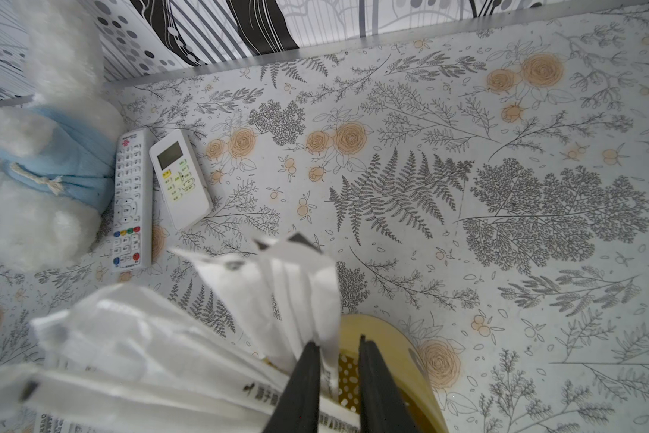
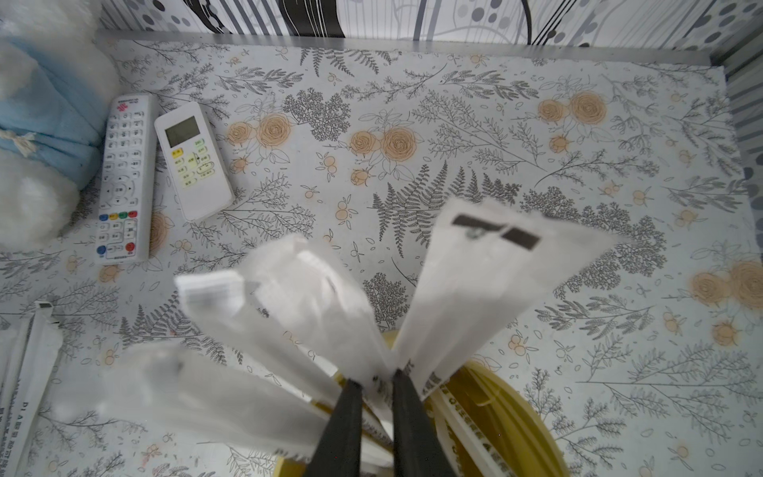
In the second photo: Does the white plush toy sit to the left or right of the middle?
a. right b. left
b. left
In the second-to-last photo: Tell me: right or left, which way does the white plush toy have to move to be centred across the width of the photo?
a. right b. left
a. right
